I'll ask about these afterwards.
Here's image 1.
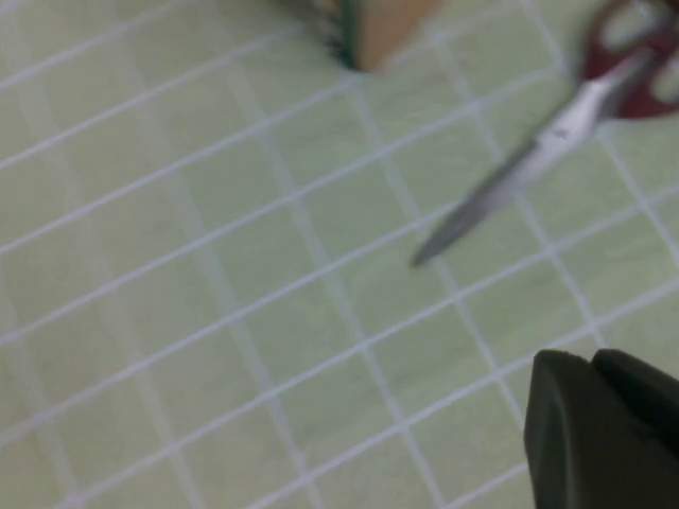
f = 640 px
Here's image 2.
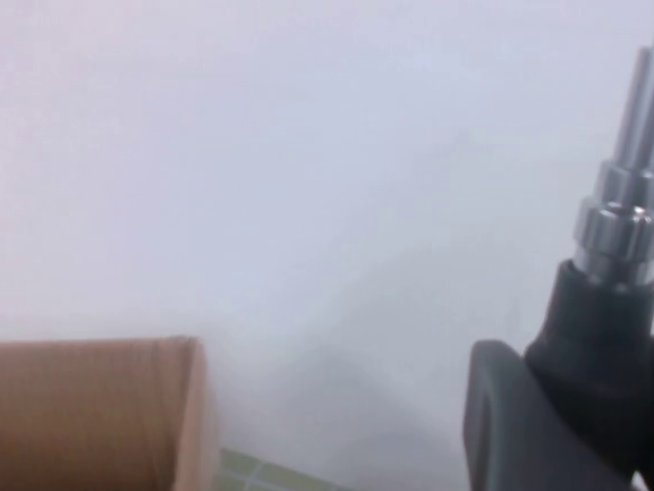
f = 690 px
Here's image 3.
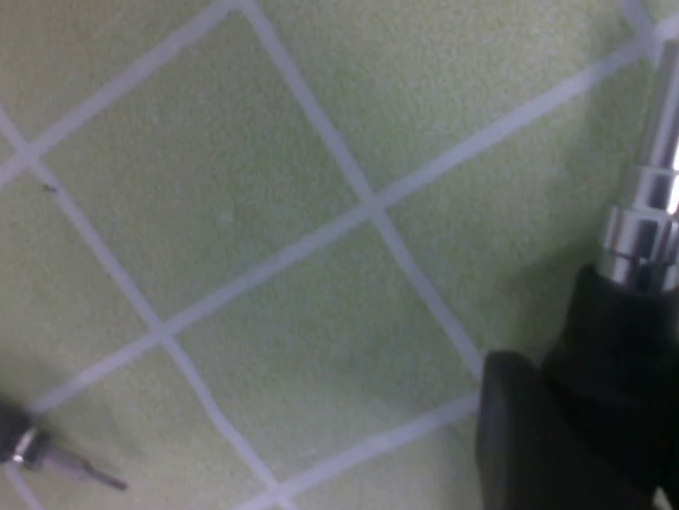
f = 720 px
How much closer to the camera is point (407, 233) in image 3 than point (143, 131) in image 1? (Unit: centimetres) 18.8
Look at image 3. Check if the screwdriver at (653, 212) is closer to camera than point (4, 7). yes
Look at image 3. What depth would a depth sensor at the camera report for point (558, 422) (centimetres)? 9.2
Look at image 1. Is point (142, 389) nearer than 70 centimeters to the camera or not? yes
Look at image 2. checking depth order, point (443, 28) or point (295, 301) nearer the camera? point (443, 28)
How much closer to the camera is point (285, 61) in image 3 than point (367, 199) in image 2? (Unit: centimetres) 20.7
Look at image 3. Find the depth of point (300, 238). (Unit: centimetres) 13.2
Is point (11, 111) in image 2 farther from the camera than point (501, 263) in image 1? yes
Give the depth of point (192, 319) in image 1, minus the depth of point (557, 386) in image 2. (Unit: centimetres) 18.0
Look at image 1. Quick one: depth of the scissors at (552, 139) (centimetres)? 30.3
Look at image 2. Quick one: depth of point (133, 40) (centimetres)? 33.4
